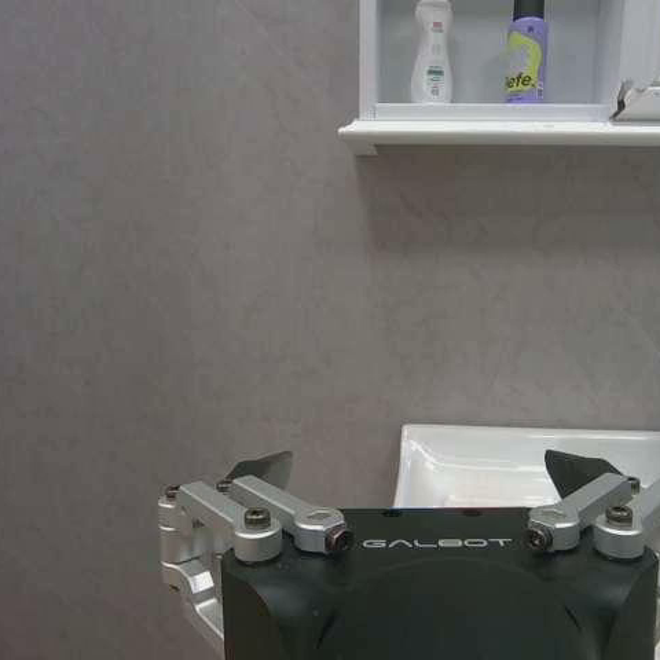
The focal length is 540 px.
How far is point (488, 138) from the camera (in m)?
0.582
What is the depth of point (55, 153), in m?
0.738
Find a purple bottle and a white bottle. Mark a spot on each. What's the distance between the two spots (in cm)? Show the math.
Purple bottle: pixel (528, 35), depth ≈ 59.3 cm
White bottle: pixel (433, 79), depth ≈ 61.4 cm
Difference across the image ≈ 11.1 cm
Depth difference = 61.4 - 59.3 = 2.1 cm
Straight-line distance = sqrt(difference across the image^2 + depth difference^2) = sqrt(11.1^2 + 2.1^2) = 11.3 cm
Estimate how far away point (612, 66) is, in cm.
59.0
